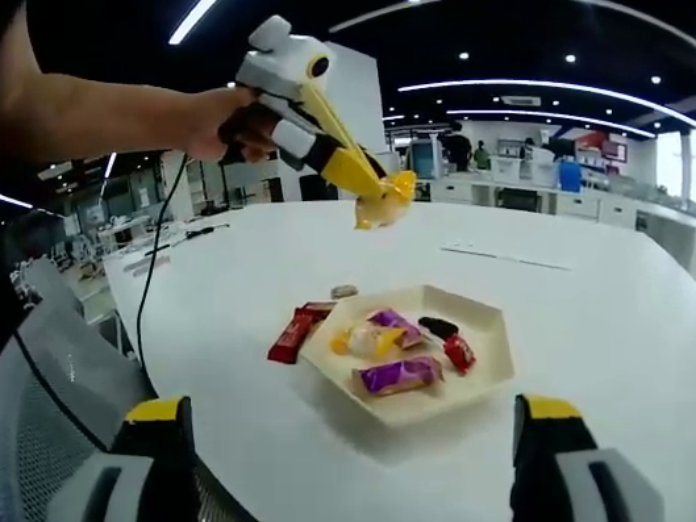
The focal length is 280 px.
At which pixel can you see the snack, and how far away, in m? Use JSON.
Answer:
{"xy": [382, 201], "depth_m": 0.208}

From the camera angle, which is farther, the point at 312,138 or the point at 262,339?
the point at 262,339

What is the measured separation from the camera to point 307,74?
0.675ft

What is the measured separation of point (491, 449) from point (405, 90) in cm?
590.9

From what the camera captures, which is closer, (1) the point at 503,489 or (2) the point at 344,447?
(1) the point at 503,489

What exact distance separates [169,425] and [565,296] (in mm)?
489

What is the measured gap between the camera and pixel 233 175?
5.326m

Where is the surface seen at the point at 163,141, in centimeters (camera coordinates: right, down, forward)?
(-18.2, -12.2, 21.1)

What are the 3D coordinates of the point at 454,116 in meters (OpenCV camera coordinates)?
(2.506, -3.511, 5.631)

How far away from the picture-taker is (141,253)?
3.133 ft

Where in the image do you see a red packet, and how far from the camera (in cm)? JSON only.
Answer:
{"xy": [295, 333], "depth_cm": 32.3}

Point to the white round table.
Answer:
(621,326)

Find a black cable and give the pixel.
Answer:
[145, 291]

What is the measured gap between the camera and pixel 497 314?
277mm

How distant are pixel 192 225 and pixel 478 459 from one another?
5.463ft

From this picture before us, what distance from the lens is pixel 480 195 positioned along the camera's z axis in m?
2.436

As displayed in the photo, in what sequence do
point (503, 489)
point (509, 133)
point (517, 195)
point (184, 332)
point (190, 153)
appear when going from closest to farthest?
point (503, 489), point (190, 153), point (184, 332), point (517, 195), point (509, 133)

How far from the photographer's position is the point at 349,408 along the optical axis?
0.727 ft

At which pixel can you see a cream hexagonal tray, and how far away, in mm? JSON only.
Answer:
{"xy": [486, 375], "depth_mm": 225}

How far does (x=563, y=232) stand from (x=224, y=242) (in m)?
1.117

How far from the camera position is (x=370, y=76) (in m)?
3.084

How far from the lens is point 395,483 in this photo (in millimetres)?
146
